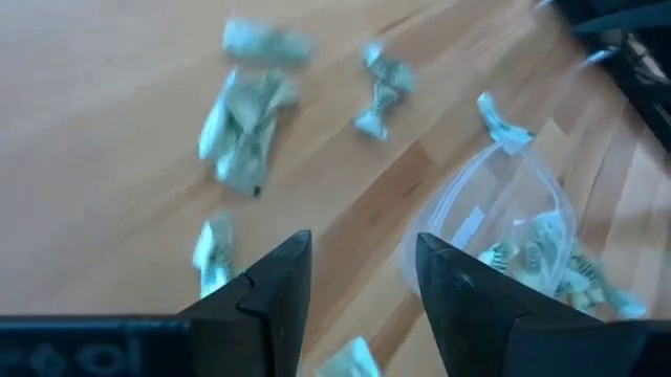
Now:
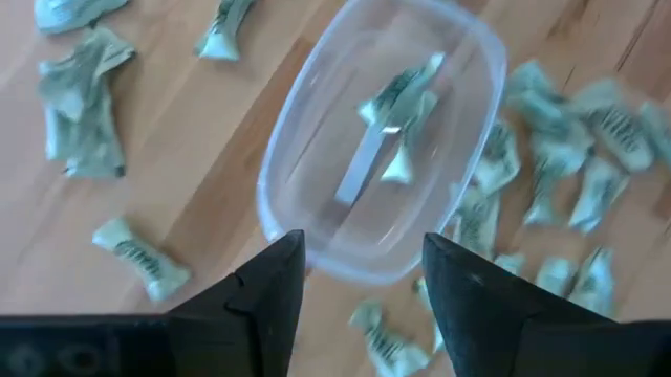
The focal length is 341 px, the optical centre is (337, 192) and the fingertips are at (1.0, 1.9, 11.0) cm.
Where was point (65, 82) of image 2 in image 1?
[251, 97]
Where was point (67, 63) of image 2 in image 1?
[258, 83]
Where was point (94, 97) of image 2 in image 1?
[263, 120]
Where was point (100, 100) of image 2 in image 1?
[266, 123]
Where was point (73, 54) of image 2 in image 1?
[264, 80]
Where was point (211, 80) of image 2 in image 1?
[352, 145]
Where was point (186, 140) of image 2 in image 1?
[323, 186]
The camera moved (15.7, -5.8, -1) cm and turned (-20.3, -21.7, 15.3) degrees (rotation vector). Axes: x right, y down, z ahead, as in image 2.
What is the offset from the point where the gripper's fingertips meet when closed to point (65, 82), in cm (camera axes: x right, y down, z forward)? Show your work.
Same point in image 1: (251, 97)
Lens distortion: small
With the camera's turn undone = (251, 97) rotated by (20.3, 21.7, -15.3) degrees = (336, -33)
Disparity in x = 336 - 65 = 271 px
Pixels from centre = 336 - 337 = -1 px
Depth = (focal length * move right - pixels from centre * move ahead) / disparity = (341 * 15.7 - (-1) * (-1)) / 271 = (5353.7 - 1) / 271 = 5352.7 / 271 = 19.8 cm
Right of the camera ~ -16.1 cm
Down from the camera ~ -6.5 cm
From the fingertips = (right, down, depth) - fingertips = (-16.1, -6.5, 19.8) - (1.0, 1.9, 11.0) = (-17.1, -8.4, 8.8) cm
Would closing now pinch that exact spot? no
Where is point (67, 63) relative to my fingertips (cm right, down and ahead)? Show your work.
Same point in image 1: (258, 83)
Lens distortion: small
With the camera's turn undone = (258, 83) rotated by (20.3, 21.7, -15.3) degrees = (338, -54)
Disparity in x = 338 - 67 = 271 px
Pixels from centre = 338 - 337 = 1 px
Depth = (focal length * move right - pixels from centre * move ahead) / disparity = (341 * 15.7 - 1 * (-1)) / 271 = (5353.7 - (-1)) / 271 = 5354.7 / 271 = 19.8 cm
Right of the camera ~ -15.9 cm
Down from the camera ~ -7.6 cm
From the fingertips = (right, down, depth) - fingertips = (-15.9, -7.6, 19.8) - (1.0, 1.9, 11.0) = (-16.9, -9.5, 8.8) cm
Would closing now pinch that exact spot? no
